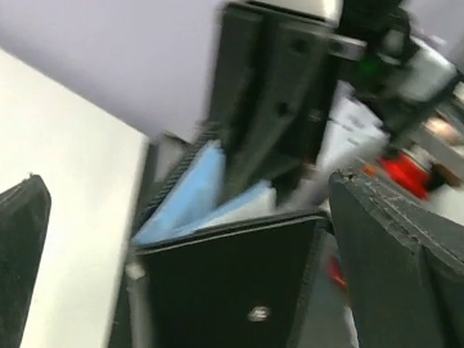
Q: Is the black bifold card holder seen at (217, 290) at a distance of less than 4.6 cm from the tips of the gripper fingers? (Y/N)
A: N
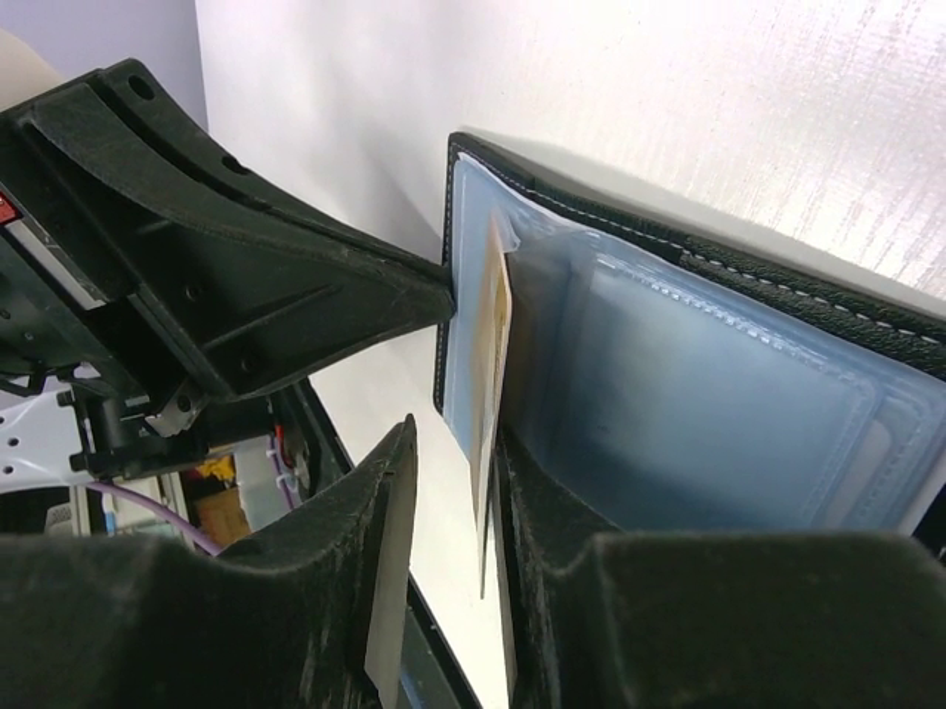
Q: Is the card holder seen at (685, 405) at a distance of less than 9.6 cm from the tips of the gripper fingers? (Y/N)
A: Y
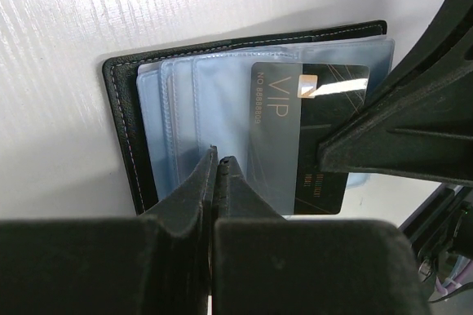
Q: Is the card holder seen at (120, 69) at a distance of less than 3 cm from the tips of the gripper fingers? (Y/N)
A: N
